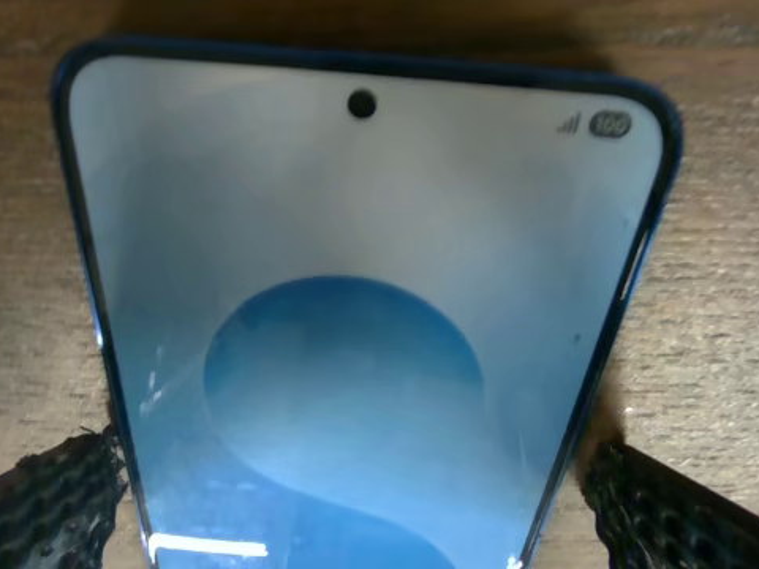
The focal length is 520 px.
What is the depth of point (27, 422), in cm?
9.9
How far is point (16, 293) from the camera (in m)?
0.09
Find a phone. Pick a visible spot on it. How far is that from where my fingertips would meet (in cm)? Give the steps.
Where the fingertips would meet: at (359, 467), depth ≈ 9.5 cm
Phone: at (369, 218), depth ≈ 6.3 cm
Forward = object depth − fingertip depth = 6.3 − 9.5 = -3.2 cm
Right of the fingertips ≈ 0.2 cm
Down from the fingertips ≈ -4.2 cm
Straight-line distance = √(forward² + right² + down²) = √((-3.2)² + 0.2² + (-4.2)²) = 5.3 cm
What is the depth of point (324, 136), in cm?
5.9
